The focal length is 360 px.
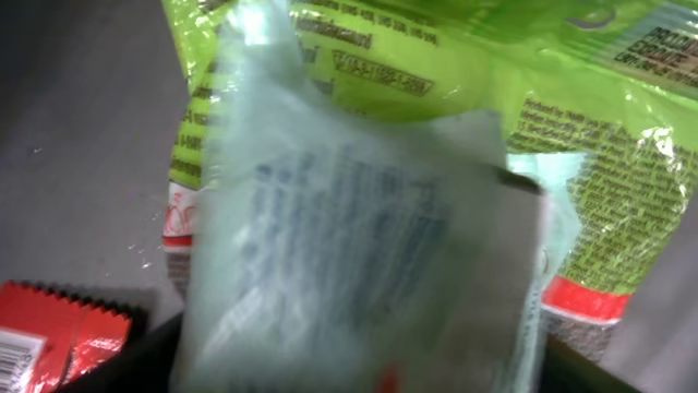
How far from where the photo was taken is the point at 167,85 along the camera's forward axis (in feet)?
0.29

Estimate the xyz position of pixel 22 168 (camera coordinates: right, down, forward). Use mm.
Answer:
(-79, -7, 85)

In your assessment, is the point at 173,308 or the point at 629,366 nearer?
the point at 173,308

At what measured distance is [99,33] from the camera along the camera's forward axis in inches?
3.25

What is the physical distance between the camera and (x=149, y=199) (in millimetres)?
91

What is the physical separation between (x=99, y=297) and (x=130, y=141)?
0.04 meters

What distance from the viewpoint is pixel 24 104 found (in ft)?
0.27

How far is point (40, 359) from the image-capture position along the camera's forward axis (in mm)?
87

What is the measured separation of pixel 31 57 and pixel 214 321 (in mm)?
77

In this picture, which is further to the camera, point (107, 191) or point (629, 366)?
point (629, 366)

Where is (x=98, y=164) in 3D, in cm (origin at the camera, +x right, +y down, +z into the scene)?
(-6.3, -0.8, 8.8)

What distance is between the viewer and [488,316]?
0.07m

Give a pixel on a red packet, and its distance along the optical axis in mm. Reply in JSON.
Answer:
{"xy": [55, 326], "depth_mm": 88}

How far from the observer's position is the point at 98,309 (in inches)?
3.55

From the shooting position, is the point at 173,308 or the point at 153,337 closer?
the point at 153,337

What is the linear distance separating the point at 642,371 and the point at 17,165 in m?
0.20

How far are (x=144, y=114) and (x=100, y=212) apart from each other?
0.03 m

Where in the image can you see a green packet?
(437, 75)

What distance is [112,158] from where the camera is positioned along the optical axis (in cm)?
8.8

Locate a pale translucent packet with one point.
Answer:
(360, 272)
